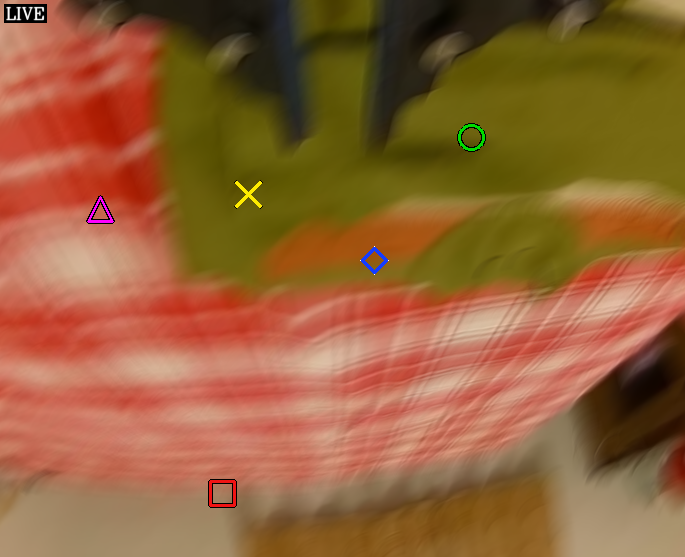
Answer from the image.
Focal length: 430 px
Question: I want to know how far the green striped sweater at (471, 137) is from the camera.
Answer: 7.3 in

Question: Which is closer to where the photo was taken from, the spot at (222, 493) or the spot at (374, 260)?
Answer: the spot at (374, 260)

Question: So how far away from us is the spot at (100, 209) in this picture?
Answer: 8.2 in

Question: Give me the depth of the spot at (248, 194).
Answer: 7.2 in

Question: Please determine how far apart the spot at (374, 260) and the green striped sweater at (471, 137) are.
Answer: 4.2 in

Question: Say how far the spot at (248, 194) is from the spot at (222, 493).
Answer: 79.1 in

